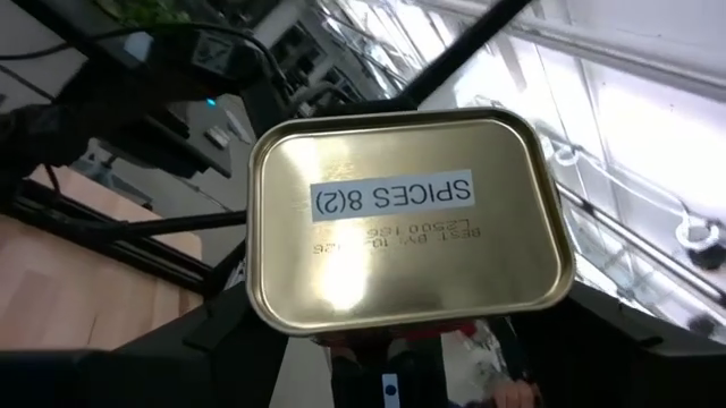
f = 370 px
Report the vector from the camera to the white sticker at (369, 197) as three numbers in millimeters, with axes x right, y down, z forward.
(1, -2, 73)
